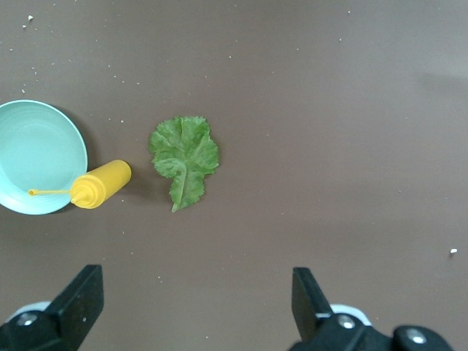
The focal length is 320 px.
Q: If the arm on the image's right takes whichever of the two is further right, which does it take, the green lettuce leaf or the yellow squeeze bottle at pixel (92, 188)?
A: the green lettuce leaf
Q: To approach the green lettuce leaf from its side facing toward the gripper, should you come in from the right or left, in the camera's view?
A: right
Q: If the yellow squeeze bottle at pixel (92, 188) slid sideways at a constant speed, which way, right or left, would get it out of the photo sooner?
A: left
